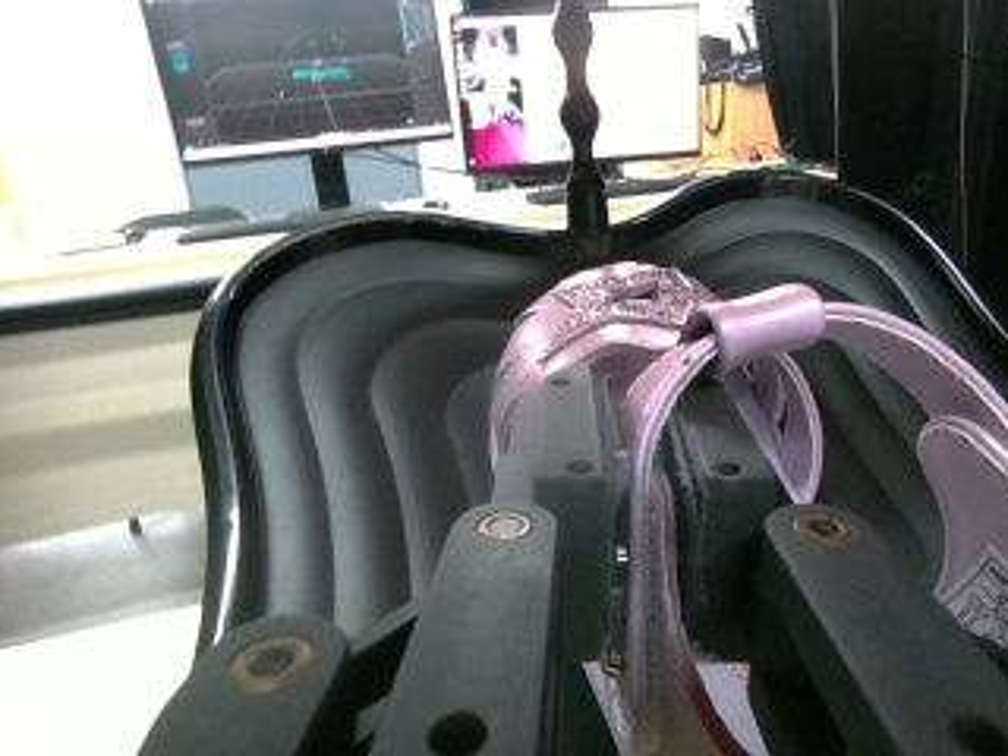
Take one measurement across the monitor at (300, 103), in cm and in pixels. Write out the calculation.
Real span ~ 58.7 cm
Edge pixels: (168, 103), (448, 103)
Span in pixels = 448 - 168 = 280 px
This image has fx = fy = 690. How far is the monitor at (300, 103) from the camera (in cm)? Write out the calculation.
Depth = focal length * real span / span in pixels = 690 * 58.7 / 280 = 144.7 cm
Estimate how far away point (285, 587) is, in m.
0.171
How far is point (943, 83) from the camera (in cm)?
137.3
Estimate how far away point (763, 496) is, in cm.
7.8
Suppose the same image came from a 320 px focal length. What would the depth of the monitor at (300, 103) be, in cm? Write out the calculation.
Depth = focal length * real span / span in pixels = 320 * 58.7 / 280 = 67.1 cm
